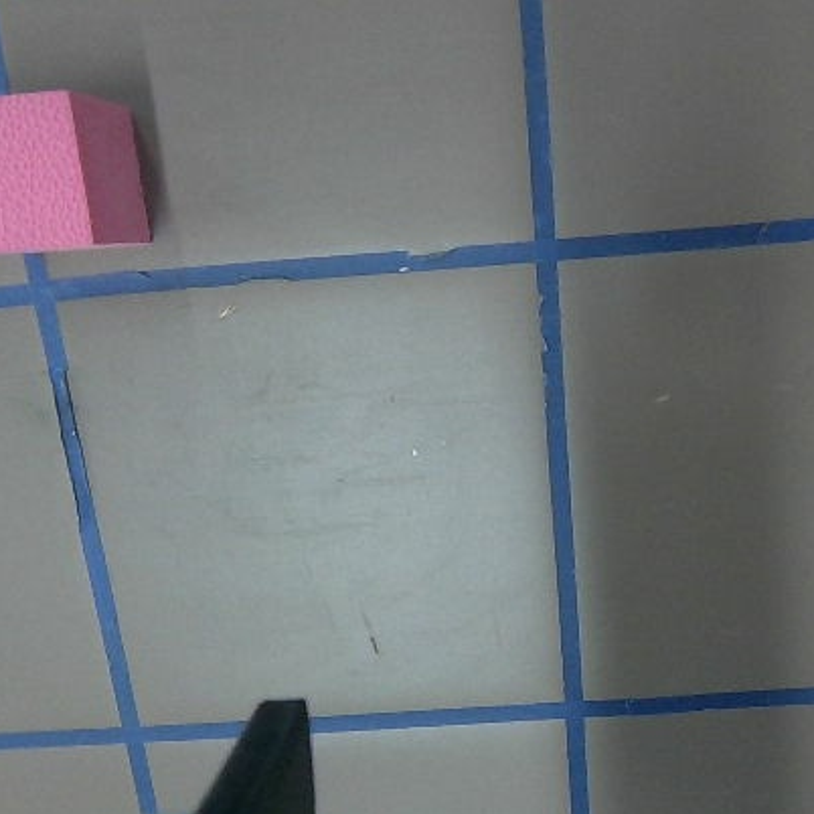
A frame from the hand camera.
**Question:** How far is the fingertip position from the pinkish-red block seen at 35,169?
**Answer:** 13.1 inches.

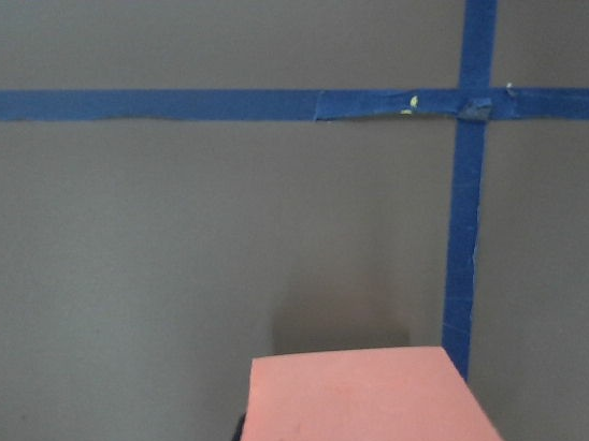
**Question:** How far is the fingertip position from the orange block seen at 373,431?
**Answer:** 1.8 inches.

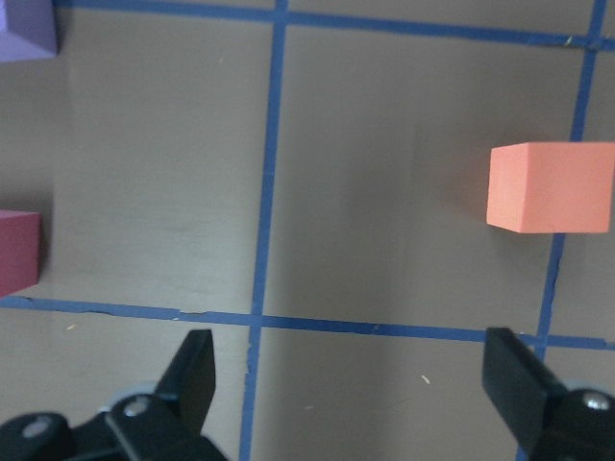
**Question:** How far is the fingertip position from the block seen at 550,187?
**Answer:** 8.3 inches.

